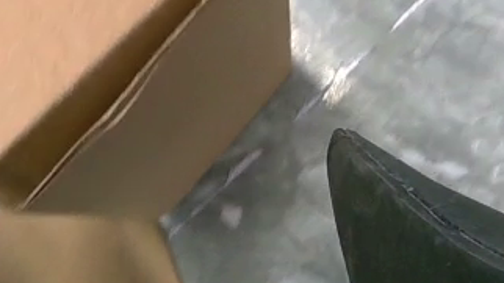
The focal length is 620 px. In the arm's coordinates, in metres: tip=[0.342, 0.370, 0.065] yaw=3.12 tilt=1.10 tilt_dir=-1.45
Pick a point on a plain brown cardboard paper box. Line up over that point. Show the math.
Plain brown cardboard paper box: pixel (61, 5)
Spot straight below the gripper: (160, 145)
Gap right in the picture ≈ 0.003 m
Gap up in the picture ≈ 0.017 m
Picture right, in the arm's axes = (cos(yaw), sin(yaw)) = (cos(3.12), sin(3.12)) = (-1.000, 0.022)
Picture up, in the arm's axes = (-sin(yaw), cos(yaw)) = (-0.022, -1.000)
Move = gap right × picture right + gap up × picture up = 0.003 × (-1.000, 0.022) + 0.017 × (-0.022, -1.000) = (-0.003, -0.017) m
Goal = tip + move = (0.342, 0.370) + (-0.003, -0.017) = (0.339, 0.353) m
Distance to move = √((-0.003)² + (-0.017)²) = 0.017 m
Lined up before moving (within 0.02 m)? 0.017 < 0.02, so yes
